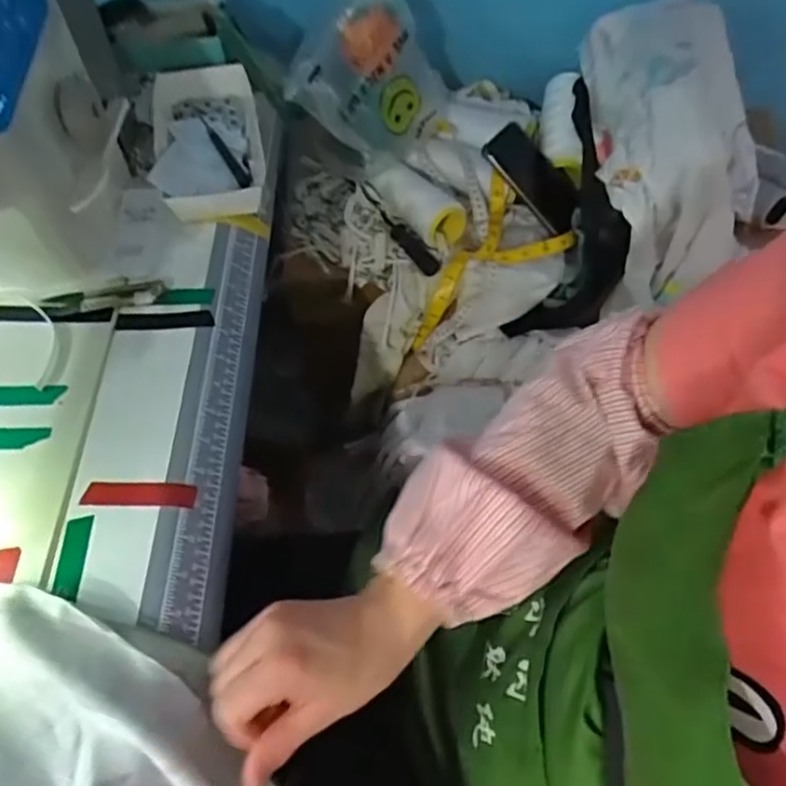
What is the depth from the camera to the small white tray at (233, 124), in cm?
62.1
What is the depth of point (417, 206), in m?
0.776
